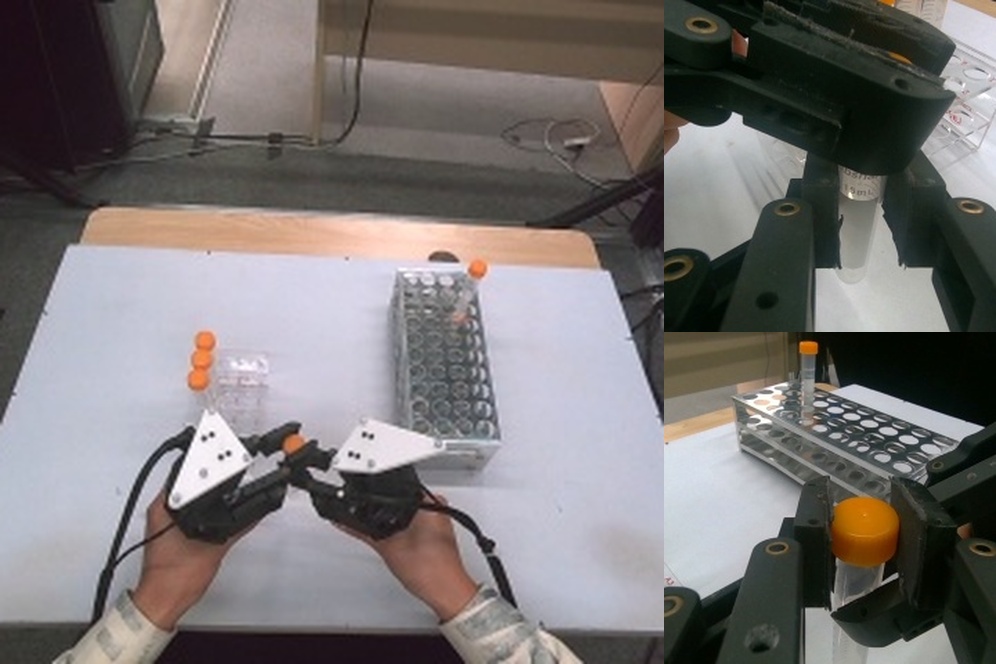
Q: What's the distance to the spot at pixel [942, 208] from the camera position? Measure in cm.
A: 8.5cm from the camera.
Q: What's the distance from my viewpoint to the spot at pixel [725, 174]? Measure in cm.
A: Looks like 23.9cm.
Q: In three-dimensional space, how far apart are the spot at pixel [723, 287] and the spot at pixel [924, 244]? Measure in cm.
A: Best guess: 5.8cm.
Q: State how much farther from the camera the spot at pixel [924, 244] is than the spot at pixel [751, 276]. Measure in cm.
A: About 3.1cm.
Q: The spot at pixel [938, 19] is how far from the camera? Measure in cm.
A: 20.3cm or so.
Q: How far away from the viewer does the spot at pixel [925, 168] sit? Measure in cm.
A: It's 9.4cm away.
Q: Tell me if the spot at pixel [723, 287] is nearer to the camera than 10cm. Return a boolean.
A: true
